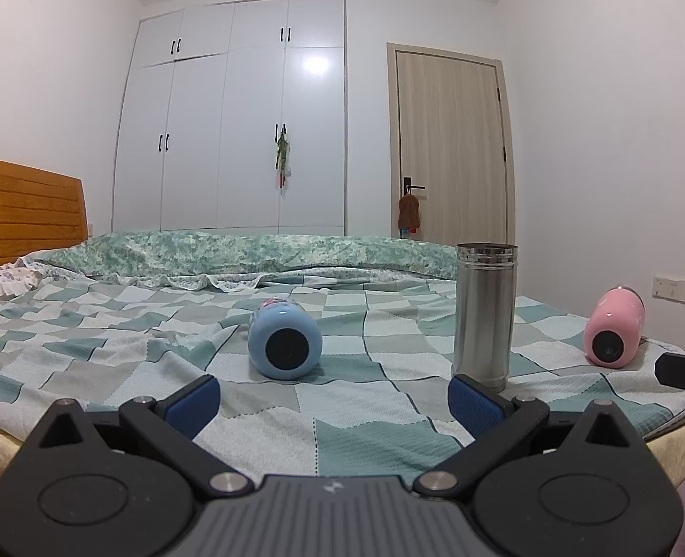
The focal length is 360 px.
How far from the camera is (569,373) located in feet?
1.137

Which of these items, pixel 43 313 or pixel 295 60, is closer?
pixel 43 313

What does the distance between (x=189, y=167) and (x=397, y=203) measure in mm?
1457

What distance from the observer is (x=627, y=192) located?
1.286 metres

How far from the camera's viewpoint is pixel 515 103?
224.4 centimetres

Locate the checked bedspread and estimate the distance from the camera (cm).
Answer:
(361, 420), 27.1 cm

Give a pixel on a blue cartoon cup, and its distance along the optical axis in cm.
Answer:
(285, 337), 36.7 cm

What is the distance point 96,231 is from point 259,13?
201.3 centimetres

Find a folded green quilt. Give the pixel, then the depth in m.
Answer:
(222, 257), 1.198 m

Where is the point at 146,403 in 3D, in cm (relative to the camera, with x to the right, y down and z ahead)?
(-5.9, 3.7, 9.2)

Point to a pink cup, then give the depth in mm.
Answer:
(615,328), 341 mm

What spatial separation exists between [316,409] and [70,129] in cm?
238.2

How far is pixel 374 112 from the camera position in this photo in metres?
2.271

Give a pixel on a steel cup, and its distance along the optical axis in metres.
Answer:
[484, 313], 0.322 metres

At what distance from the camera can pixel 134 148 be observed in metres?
2.217

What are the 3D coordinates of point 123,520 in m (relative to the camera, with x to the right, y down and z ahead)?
(-0.036, 0.040, 0.041)

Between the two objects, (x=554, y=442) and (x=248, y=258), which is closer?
(x=554, y=442)

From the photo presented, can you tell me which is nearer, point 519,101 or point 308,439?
point 308,439

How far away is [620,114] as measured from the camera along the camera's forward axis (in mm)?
1229

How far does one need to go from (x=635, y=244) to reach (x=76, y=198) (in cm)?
305.6

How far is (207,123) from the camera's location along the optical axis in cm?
222.7

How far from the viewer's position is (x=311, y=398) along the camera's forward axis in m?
0.316
